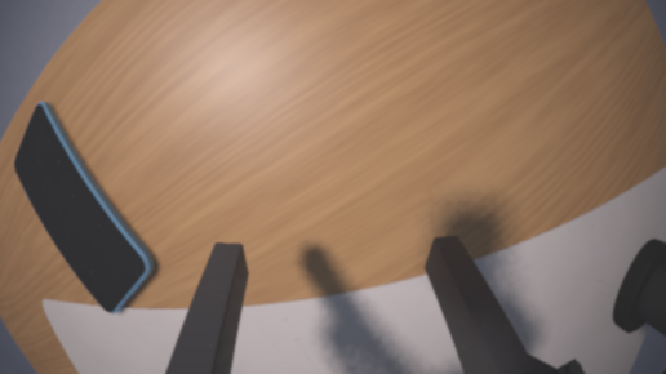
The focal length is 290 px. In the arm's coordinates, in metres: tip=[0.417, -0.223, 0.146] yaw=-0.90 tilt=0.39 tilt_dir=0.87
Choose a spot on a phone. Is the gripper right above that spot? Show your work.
Phone: at (79, 213)
Going straight down, the gripper lands at: (338, 218)
Gap right in the image ≈ -0.166 m
Gap up in the image ≈ -0.003 m
Image right, in the arm's axes = (cos(yaw), sin(yaw)) = (cos(-0.90), sin(-0.90)) = (0.622, -0.783)
Image up, in the arm's axes = (-sin(yaw), cos(yaw)) = (0.783, 0.622)
Move = gap right × image right + gap up × image up = -0.166 × (0.622, -0.783) + (-0.003) × (0.783, 0.622) = (-0.106, 0.128) m
Target = tip + move = (0.417, -0.223) + (-0.106, 0.128) = (0.311, -0.095) m
Distance to move = √((-0.106)² + 0.128²) = 0.166 m
Lined up (within 0.02 m)? 0.166 ≥ 0.02, so no
